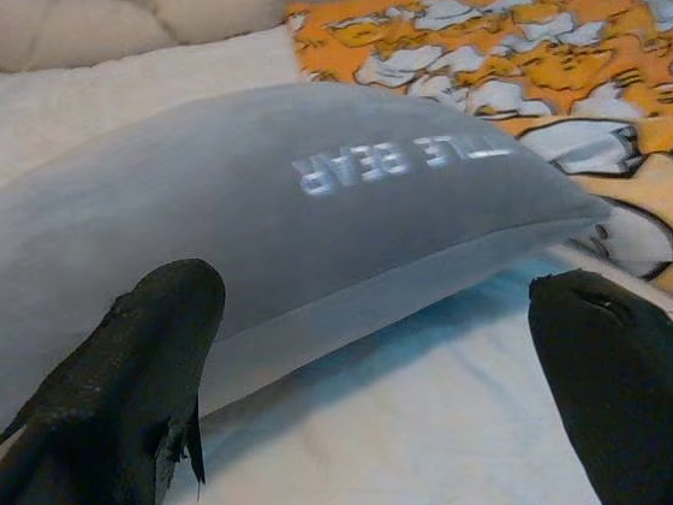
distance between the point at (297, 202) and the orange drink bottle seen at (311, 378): not in the image
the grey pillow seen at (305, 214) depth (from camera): 24.3cm
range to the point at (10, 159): 70.7cm
